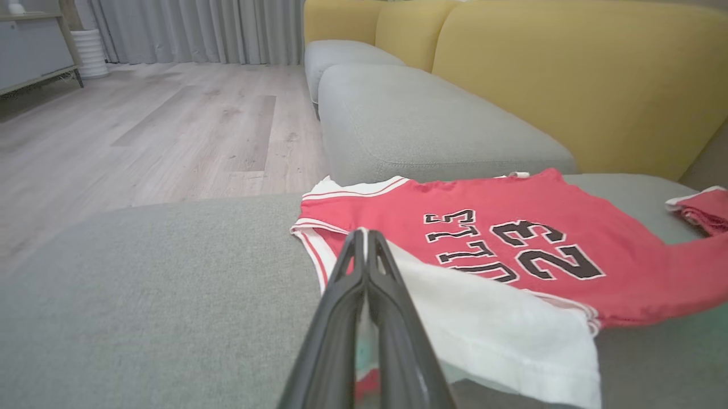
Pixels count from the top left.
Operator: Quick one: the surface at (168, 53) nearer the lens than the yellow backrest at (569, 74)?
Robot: No.
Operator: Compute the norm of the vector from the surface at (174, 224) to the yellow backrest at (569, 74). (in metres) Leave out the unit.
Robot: 0.957
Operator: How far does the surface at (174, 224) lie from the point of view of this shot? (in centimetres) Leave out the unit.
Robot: 31.6
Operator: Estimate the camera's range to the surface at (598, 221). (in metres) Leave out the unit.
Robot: 0.333
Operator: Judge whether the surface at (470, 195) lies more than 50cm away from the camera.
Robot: No.
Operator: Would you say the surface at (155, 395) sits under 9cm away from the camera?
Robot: No.
